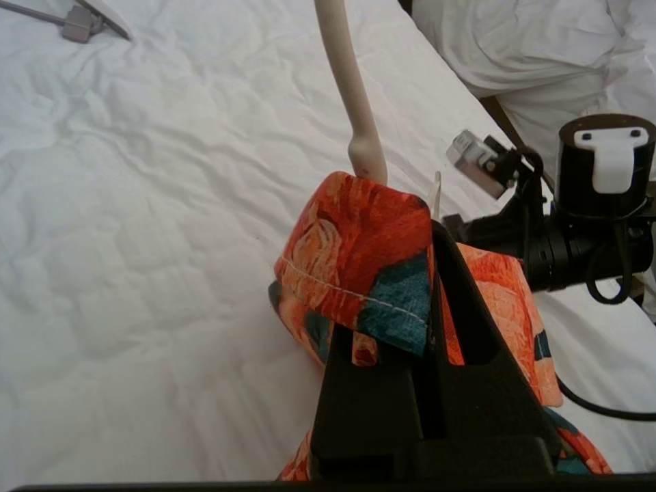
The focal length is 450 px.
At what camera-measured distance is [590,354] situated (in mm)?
548

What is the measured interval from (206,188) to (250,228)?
0.232ft

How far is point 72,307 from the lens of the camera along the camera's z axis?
0.432m

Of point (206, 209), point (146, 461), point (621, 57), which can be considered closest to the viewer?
point (146, 461)

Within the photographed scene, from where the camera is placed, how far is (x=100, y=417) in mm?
396

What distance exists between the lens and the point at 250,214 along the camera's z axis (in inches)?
20.73

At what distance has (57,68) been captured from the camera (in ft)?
1.872

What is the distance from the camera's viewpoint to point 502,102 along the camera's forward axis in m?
1.172

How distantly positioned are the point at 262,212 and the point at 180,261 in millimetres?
110

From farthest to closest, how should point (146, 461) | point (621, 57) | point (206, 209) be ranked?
point (621, 57) > point (206, 209) > point (146, 461)

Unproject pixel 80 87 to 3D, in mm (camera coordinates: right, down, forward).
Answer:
(-299, -194, 565)

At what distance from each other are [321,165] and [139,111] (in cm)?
23.1

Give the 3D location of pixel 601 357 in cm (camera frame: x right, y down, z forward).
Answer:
(35.7, 14.5, 55.0)

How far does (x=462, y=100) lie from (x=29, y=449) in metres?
0.709

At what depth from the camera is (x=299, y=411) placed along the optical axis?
43.4cm

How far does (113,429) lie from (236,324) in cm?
13.8

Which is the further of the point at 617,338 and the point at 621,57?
the point at 621,57

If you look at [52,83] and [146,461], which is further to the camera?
[52,83]

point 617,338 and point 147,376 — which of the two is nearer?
point 147,376

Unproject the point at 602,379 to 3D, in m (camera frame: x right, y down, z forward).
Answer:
(0.349, 0.170, 0.536)

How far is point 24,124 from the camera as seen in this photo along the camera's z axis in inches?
20.55

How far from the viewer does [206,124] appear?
57.8 cm

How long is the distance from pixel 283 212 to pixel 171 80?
241 mm
